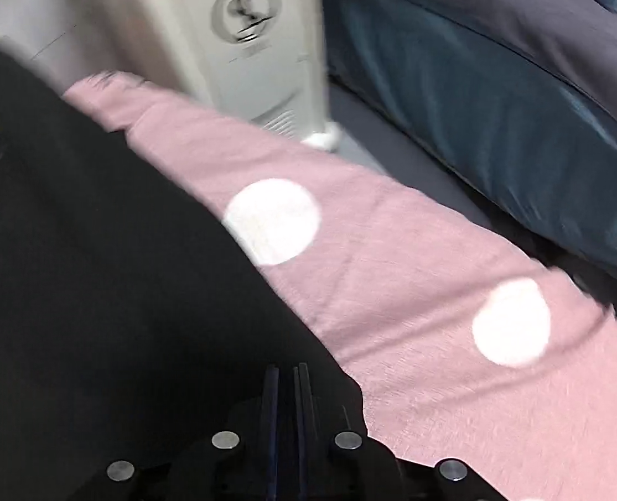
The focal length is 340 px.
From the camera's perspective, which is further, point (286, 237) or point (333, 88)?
point (333, 88)

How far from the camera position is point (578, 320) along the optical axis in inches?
7.91

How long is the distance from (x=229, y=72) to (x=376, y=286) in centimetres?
63.3

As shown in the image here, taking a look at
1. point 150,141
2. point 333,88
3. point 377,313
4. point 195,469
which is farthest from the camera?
point 333,88

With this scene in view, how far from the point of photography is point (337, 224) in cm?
24.5

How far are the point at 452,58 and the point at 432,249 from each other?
2.392 feet

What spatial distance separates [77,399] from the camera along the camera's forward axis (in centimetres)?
13.2

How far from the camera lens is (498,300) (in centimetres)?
20.6

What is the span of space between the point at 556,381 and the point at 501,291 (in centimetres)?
7.9

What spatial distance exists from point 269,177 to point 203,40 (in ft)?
1.572

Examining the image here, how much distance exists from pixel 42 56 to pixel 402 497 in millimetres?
1296

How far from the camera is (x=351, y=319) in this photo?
0.694ft

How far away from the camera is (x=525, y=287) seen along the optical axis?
0.684ft

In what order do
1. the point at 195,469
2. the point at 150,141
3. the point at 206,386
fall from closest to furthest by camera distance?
the point at 195,469, the point at 206,386, the point at 150,141

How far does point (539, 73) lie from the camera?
1.681 ft

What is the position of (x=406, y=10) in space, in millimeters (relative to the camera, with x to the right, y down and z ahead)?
(261, -626, 696)

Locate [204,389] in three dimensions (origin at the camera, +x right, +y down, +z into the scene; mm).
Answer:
(-51, 68, 153)

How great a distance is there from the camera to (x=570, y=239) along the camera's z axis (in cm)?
69.1

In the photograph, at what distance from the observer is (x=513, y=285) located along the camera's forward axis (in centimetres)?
21.0

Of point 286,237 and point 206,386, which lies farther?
point 286,237

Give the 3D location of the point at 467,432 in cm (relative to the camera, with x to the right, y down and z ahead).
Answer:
(10.1, 10.8, 17.3)

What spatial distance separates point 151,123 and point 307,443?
0.335 m

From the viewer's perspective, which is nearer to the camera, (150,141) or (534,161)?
(150,141)
